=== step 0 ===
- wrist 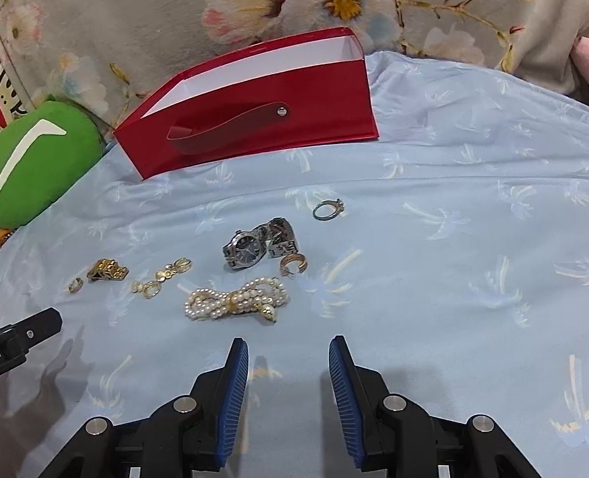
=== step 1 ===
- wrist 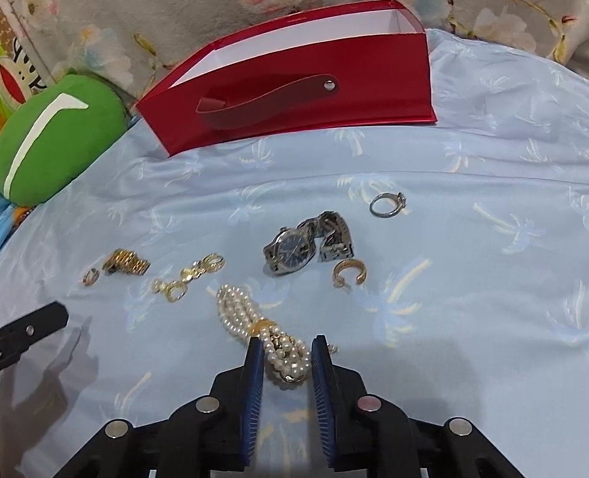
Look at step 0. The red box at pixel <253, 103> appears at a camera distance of 299 mm.
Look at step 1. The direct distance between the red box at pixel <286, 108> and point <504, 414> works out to 284 mm.
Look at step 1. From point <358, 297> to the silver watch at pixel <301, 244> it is 44 mm.
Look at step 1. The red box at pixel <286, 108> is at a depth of 270 mm.
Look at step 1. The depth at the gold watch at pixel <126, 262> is 206 mm.
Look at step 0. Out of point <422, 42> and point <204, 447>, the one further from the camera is point <422, 42>.
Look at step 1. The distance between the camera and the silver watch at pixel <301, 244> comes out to 169 mm.
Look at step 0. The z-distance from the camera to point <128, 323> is 185 mm.
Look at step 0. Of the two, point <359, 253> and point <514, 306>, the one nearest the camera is point <514, 306>.
